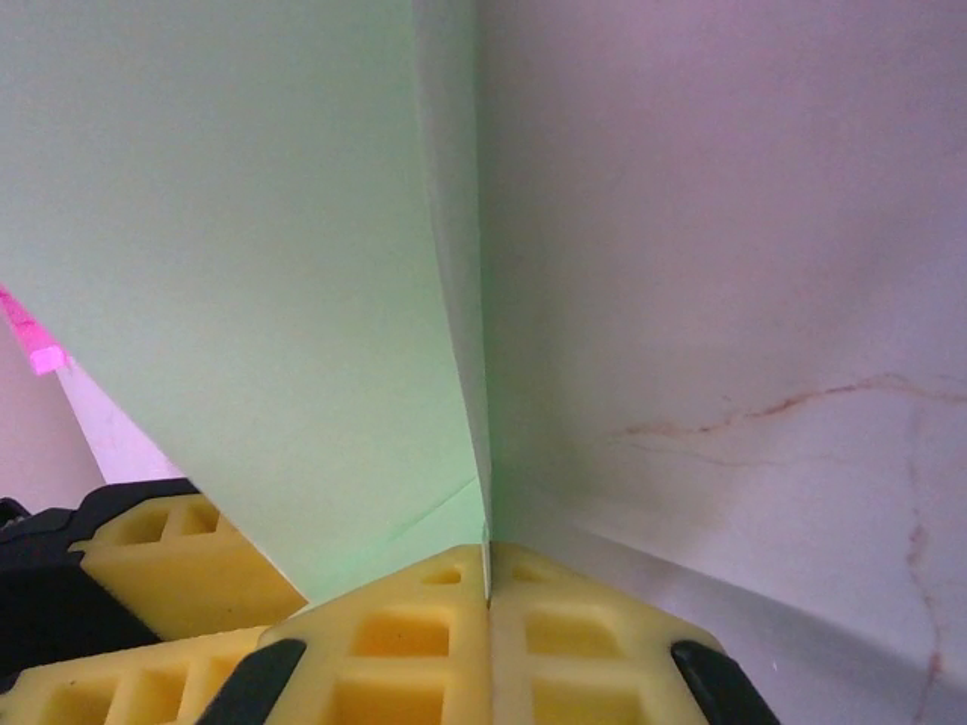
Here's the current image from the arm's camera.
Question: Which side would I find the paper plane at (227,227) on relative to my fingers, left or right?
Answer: Left, I think.

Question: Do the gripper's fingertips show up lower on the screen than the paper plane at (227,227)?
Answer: Yes.

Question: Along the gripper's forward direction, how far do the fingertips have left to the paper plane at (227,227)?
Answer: Approx. 0.9 in.

